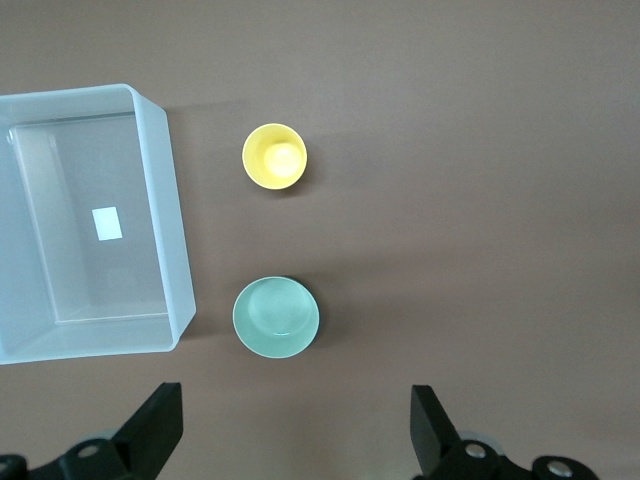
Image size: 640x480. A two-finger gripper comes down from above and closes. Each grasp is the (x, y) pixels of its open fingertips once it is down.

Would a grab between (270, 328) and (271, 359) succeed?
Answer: Yes

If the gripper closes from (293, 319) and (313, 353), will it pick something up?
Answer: Yes

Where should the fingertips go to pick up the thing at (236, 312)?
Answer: [[299, 323], [322, 331]]

